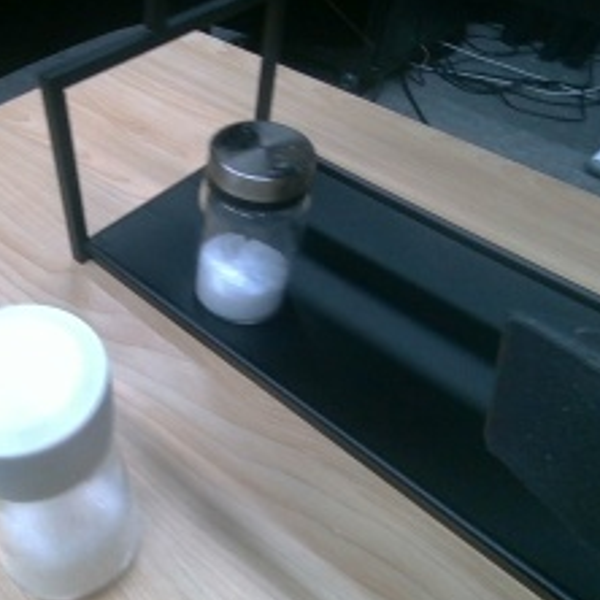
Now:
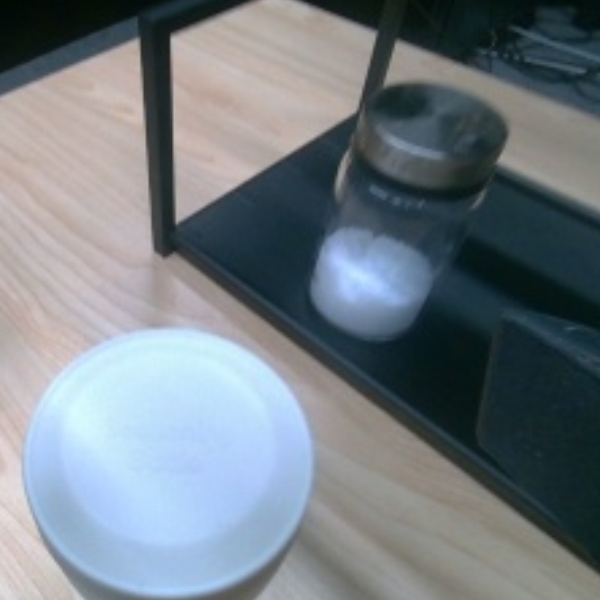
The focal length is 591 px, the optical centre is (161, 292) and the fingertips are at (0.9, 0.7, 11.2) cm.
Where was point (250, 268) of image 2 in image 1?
[149, 270]
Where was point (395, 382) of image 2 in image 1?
[257, 356]
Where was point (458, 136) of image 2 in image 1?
[276, 162]
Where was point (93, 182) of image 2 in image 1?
[24, 202]
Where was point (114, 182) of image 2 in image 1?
[43, 201]
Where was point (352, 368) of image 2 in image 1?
[223, 346]
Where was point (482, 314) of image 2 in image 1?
[331, 298]
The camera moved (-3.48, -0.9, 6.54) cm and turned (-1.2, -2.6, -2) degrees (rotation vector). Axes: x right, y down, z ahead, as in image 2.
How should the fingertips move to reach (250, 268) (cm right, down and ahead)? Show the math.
In image 1: (149, 270)
Lens distortion: small
Corrected for the turn = (149, 270) rotated by (1.2, 2.6, 2) degrees = (177, 258)
Parallax in x = 177 − 250 = -73 px
Pixels from centre = 177 − 161 = 16 px
Depth = (focal length × move right − pixels from centre × move ahead) / parallax = (591 × (-3.48) − 16 × 6.54) / (-73) = (-2056.68 − 104.64) / (-73) = -2161.32 / (-73) = 29.6 cm
Right of the camera = (x − centre x) × depth / focal length = (250 − 161) × 29.6 / 591 = 4.5 cm
Down from the camera = (y − centre y) × depth / focal length = (268 − 292) × 29.6 / 591 = -1.2 cm
Offset = (right, down, depth) − fingertips = (4.5, -1.2, 29.6) − (0.9, 0.7, 11.2) = (3.6, -1.9, 18.4) cm
Is that point where the fingertips would close? no
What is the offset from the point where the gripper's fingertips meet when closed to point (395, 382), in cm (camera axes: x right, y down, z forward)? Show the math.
In image 1: (257, 356)
Lens distortion: small
Corrected for the turn = (257, 356) rotated by (1.2, 2.6, 2) degrees = (282, 348)
Parallax in x = 282 − 395 = -113 px
Pixels from centre = 282 − 161 = 121 px
Depth = (focal length × move right − pixels from centre × move ahead) / parallax = (591 × (-3.48) − 121 × 6.54) / (-113) = (-2056.68 − 791.34) / (-113) = -2848.02 / (-113) = 25.2 cm
Right of the camera = (x − centre x) × depth / focal length = (395 − 161) × 25.2 / 591 = 10.0 cm
Down from the camera = (y − centre y) × depth / focal length = (382 − 292) × 25.2 / 591 = 3.8 cm
Offset = (right, down, depth) − fingertips = (10.0, 3.8, 25.2) − (0.9, 0.7, 11.2) = (9.1, 3.1, 14.0) cm
Is that point where the fingertips would close? no
